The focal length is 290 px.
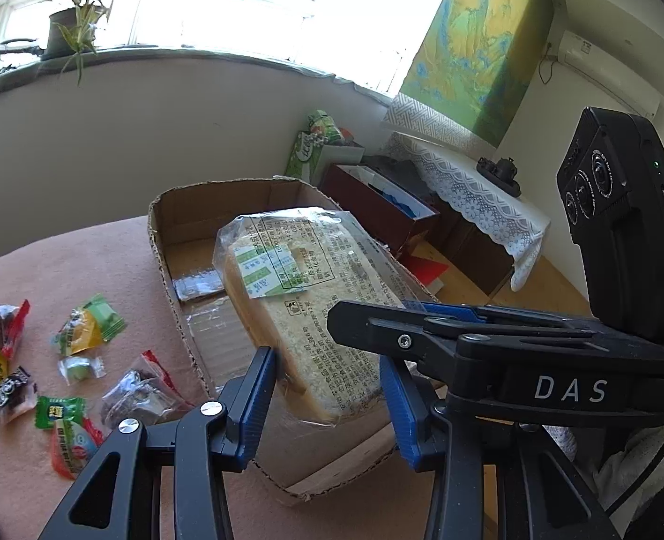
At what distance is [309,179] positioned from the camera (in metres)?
0.82

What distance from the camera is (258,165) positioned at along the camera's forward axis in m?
0.80

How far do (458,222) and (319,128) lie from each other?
0.81 meters

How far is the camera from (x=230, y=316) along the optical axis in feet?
0.73

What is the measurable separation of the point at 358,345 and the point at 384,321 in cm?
1.3

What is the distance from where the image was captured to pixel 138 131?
493 mm

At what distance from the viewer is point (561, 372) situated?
47 millimetres

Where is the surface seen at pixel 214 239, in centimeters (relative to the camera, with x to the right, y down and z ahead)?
(-12.4, -3.3, 28.8)

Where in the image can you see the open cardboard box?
(166, 249)

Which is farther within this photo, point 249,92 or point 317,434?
point 249,92

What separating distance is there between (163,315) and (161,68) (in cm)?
57.9

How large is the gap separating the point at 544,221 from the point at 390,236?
73.9 centimetres

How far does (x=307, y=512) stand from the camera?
0.13m

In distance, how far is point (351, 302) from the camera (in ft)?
0.32

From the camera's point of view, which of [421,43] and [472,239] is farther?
[472,239]

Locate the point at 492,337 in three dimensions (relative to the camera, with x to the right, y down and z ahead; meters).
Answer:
(0.038, 0.016, 0.059)

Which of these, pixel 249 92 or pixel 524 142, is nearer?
pixel 249 92

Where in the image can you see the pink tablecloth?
(77,258)

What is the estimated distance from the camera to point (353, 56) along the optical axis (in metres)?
0.74
